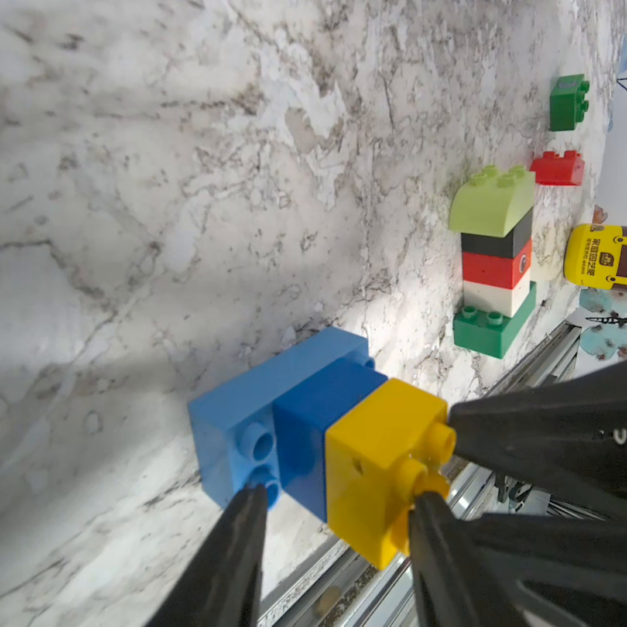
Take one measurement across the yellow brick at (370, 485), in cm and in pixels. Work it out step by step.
True size ≈ 4.4 cm
Edge pixels: (337, 535), (433, 395)
Apparent size = √((433 - 337)² + (535 - 395)²) = 170 px
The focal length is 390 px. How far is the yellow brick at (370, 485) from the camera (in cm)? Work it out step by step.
Depth = focal length · true size / apparent size = 390 · 4.4 / 170 = 10.1 cm
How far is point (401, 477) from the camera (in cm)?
9.0
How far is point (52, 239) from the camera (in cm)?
8.5
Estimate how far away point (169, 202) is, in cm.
10.3
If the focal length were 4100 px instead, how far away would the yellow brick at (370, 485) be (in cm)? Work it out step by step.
Depth = focal length · true size / apparent size = 4100 · 4.4 / 170 = 106.1 cm
